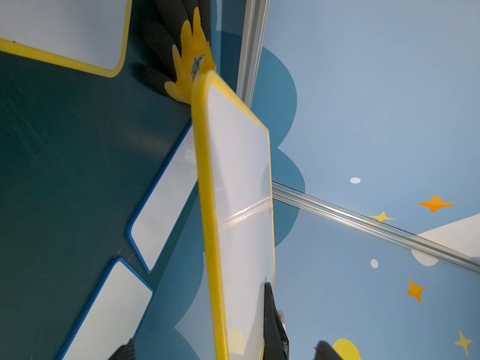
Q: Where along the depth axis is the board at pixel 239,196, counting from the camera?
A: 14.8 cm
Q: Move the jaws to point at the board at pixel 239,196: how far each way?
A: 0.8 cm to the right / 2.3 cm up
